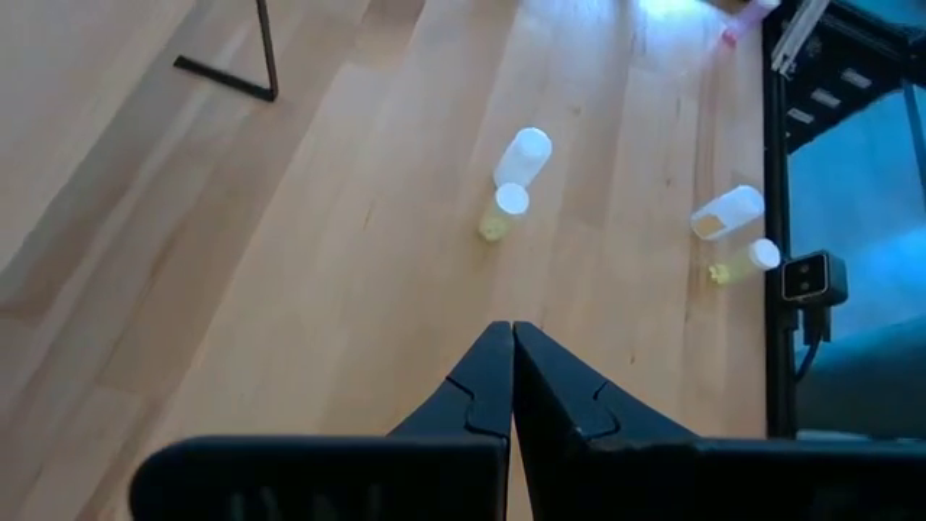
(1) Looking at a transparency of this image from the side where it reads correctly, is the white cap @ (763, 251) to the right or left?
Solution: Right.
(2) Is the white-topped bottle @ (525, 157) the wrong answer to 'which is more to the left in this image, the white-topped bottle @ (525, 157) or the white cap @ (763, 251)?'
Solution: No.
